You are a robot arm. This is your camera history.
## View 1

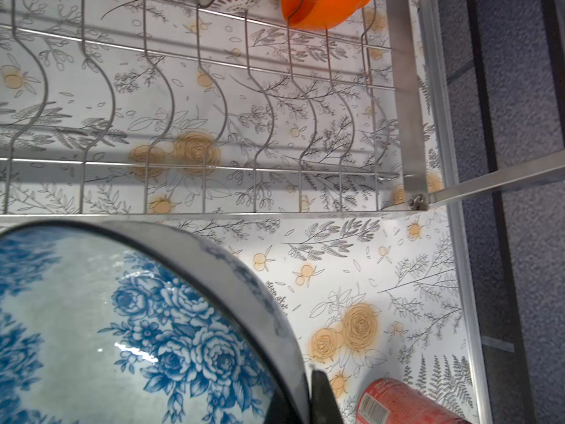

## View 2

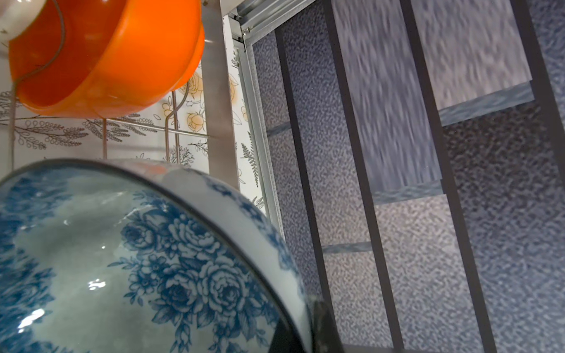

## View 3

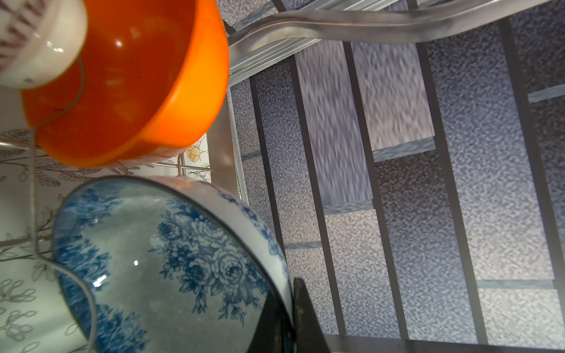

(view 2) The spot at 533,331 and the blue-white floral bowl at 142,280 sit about 329 mm from each other.
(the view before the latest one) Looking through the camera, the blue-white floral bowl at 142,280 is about 126 mm away.
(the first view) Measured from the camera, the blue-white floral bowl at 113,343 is 118 mm away.
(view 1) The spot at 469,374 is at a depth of 319 mm.
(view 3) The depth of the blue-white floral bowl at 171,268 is 119 mm.
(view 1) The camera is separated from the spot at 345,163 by 312 mm.
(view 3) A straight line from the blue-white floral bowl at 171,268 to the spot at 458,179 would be 335 mm long.
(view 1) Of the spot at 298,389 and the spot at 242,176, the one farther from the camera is the spot at 242,176.
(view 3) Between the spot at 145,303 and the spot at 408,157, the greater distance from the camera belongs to the spot at 408,157.
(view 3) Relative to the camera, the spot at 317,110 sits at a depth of 333 mm.
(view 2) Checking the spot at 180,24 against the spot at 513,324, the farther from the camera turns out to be the spot at 513,324.
